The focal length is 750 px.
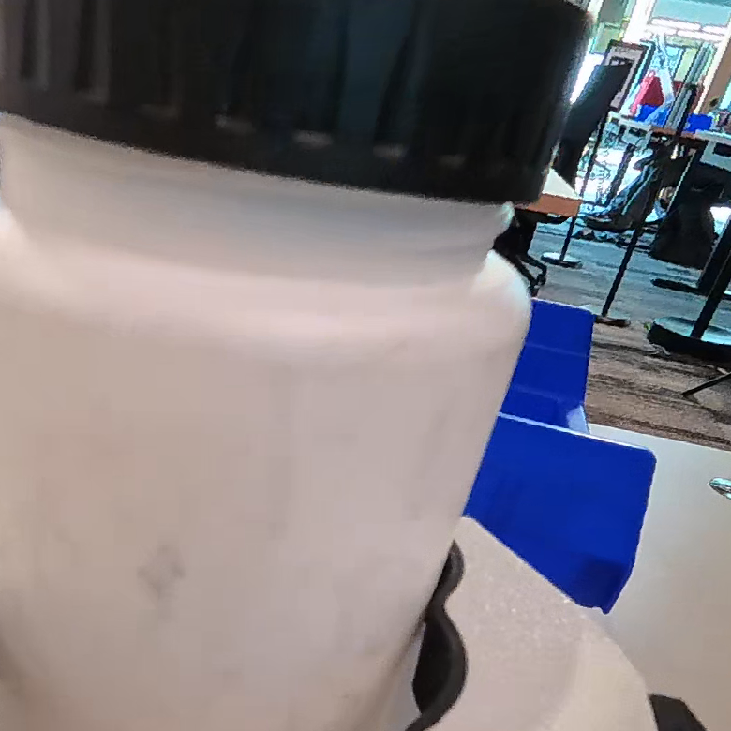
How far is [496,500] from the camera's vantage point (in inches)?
12.66

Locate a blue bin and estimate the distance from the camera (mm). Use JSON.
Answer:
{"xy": [559, 487], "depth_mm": 316}

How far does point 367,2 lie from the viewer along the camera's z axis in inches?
2.68

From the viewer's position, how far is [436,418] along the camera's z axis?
0.270 ft

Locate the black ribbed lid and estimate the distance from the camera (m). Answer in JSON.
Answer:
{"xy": [268, 50], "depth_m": 0.067}

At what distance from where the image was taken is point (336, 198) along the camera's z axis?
7.2cm

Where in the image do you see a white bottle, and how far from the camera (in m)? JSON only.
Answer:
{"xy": [229, 458], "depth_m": 0.073}

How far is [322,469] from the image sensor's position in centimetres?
7.6
